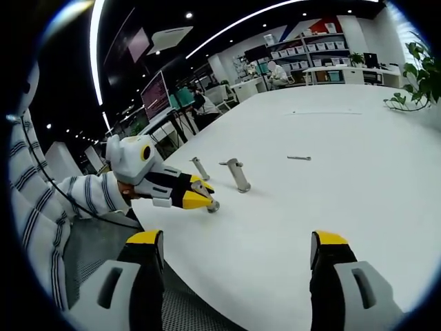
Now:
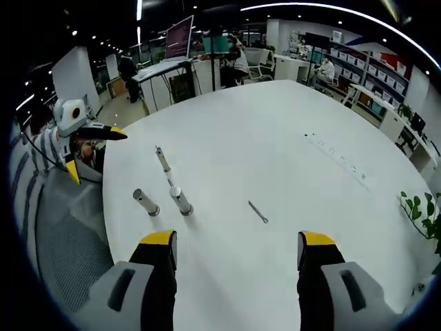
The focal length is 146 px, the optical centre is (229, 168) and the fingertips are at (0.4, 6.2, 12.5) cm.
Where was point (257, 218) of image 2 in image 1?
[301, 161]
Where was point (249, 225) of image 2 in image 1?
[299, 167]
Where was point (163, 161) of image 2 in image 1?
[201, 169]
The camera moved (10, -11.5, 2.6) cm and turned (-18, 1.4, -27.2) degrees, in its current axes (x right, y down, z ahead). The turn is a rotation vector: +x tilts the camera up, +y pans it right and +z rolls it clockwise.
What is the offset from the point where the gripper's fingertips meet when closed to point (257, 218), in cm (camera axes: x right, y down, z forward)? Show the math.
Same point in image 1: (301, 161)
Lens distortion: small
Without the rotation = (301, 161) rotated by (18, -1.4, 27.2) degrees = (305, 150)
Parallax in y = 150 - 218 = -68 px
Pixels from centre = 150 - 168 = -18 px
Depth = (focal length * move down - pixels from centre * move ahead) / parallax = (146 * (-11.5) - (-18) * 2.6) / (-68) = (-1679 - (-46.8)) / (-68) = -1632.2 / (-68) = 24.0 cm
Right of the camera: about 4.7 cm
Down from the camera: about 8.6 cm
From the fingertips = (right, down, depth) - fingertips = (4.7, 8.6, 24.0) - (0.4, 6.2, 12.5) = (4.3, 2.4, 11.5) cm
Between the fingers? no
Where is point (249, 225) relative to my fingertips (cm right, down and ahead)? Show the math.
Same point in image 1: (299, 167)
Lens distortion: small
Without the rotation = (299, 167) rotated by (18, -1.4, 27.2) degrees = (299, 154)
Parallax in y = 154 - 225 = -71 px
Pixels from centre = 154 - 168 = -14 px
Depth = (focal length * move down - pixels from centre * move ahead) / parallax = (146 * (-11.5) - (-14) * 2.6) / (-71) = (-1679 - (-36.4)) / (-71) = -1642.6 / (-71) = 23.1 cm
Right of the camera: about 3.2 cm
Down from the camera: about 9.4 cm
From the fingertips = (right, down, depth) - fingertips = (3.2, 9.4, 23.1) - (0.4, 6.2, 12.5) = (2.8, 3.2, 10.6) cm
Between the fingers? no
